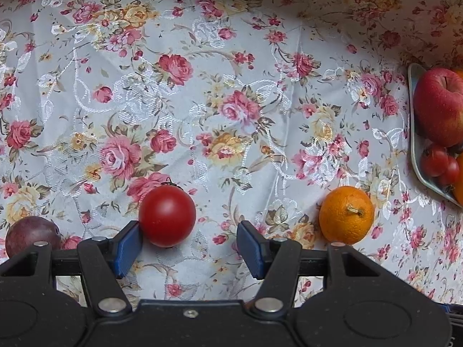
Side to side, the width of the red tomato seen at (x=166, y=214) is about 0.03 meters.
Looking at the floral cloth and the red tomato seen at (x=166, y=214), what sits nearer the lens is the red tomato.
